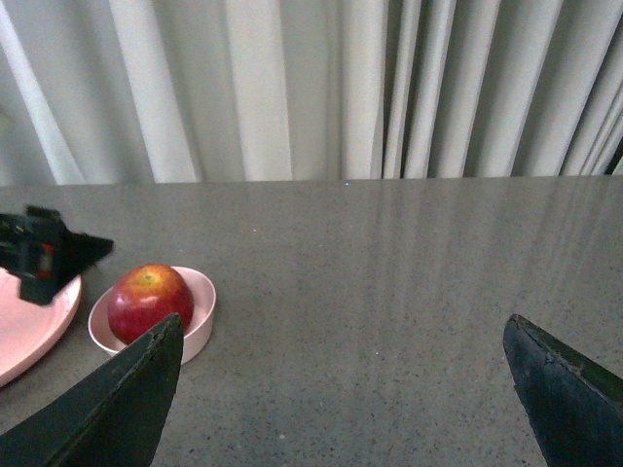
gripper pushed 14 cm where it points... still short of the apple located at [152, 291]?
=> yes
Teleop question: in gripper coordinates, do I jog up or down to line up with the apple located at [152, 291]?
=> Move the gripper down.
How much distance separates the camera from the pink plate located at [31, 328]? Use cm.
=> Estimated at 41.2 cm.
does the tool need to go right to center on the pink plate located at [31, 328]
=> no
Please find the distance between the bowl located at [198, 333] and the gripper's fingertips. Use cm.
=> Estimated at 29.8 cm.
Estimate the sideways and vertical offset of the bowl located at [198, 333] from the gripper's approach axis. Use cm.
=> Go 11.6 cm left and 19.2 cm down.
